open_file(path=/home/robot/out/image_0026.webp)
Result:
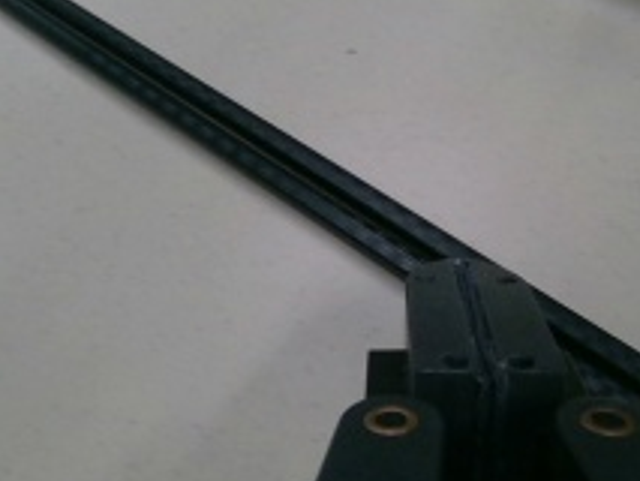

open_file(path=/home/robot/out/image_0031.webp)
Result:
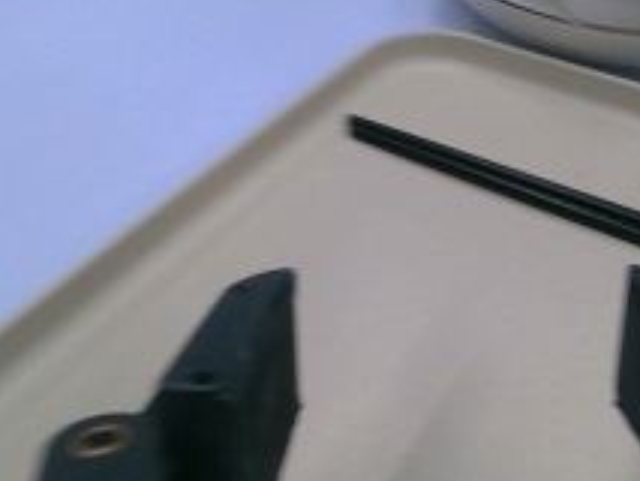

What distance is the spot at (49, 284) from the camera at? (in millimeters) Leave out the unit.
208
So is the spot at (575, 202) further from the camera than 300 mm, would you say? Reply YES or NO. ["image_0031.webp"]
NO
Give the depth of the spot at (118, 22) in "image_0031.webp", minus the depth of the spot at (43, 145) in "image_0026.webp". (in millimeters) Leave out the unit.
192
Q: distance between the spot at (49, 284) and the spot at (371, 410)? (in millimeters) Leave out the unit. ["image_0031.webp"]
108
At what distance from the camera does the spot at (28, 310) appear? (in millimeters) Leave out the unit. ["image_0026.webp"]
118
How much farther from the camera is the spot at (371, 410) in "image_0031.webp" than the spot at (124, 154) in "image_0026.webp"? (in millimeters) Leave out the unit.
31
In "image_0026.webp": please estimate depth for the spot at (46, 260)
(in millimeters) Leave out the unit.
123
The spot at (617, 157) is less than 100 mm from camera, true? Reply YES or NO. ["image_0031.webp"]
NO
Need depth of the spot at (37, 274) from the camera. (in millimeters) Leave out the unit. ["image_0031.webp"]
211
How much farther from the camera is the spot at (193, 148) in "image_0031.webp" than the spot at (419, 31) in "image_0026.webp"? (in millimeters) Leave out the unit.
106
